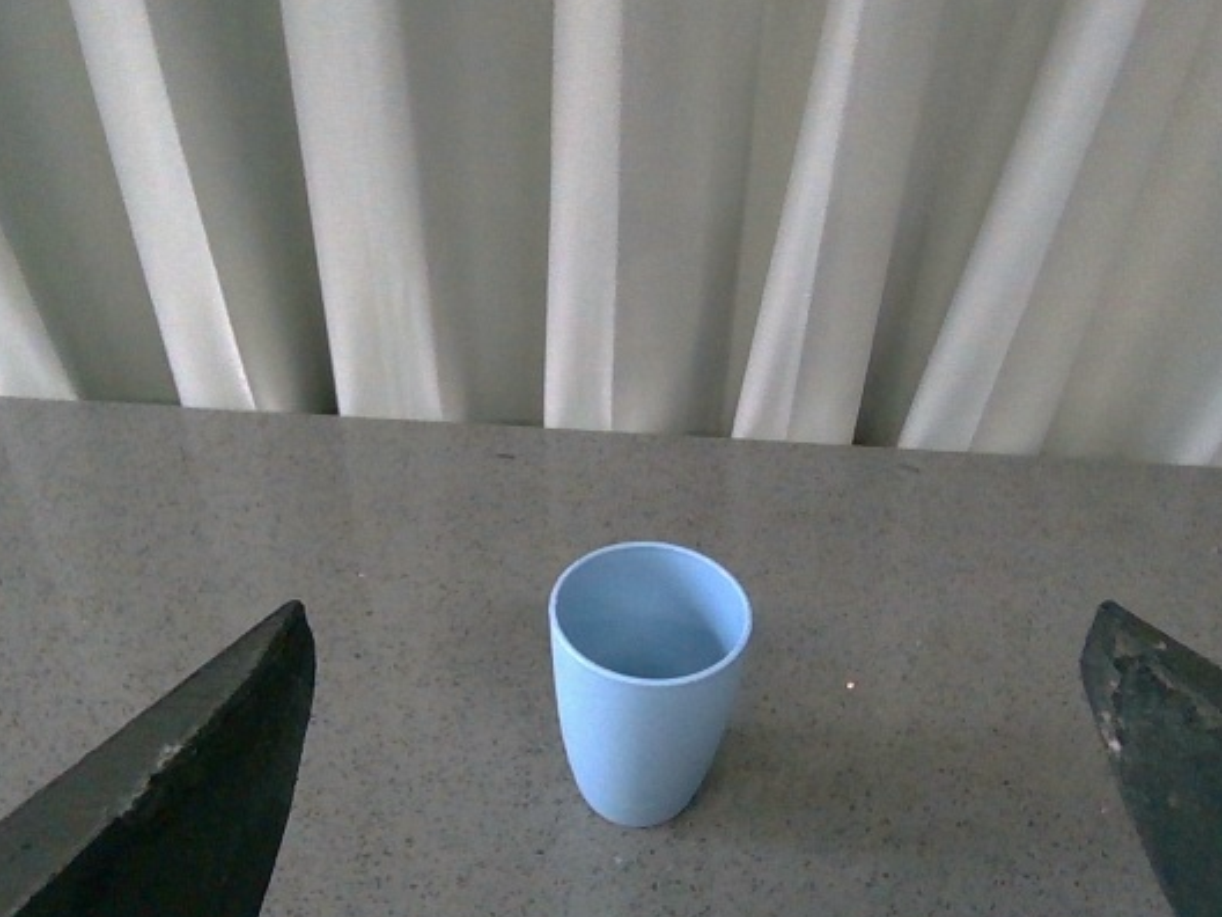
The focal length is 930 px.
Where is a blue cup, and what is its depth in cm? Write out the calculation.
Location: (653, 624)
Endpoints: (650, 543), (650, 823)
Size in the image = 823 - 543 = 280 px
Actual size ≈ 11.6 cm
Depth = focal length · actual size / size in the image = 930 · 11.6 / 280 = 38.5 cm
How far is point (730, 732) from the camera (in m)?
0.434
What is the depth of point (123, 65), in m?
0.527
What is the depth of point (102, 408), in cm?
68.0
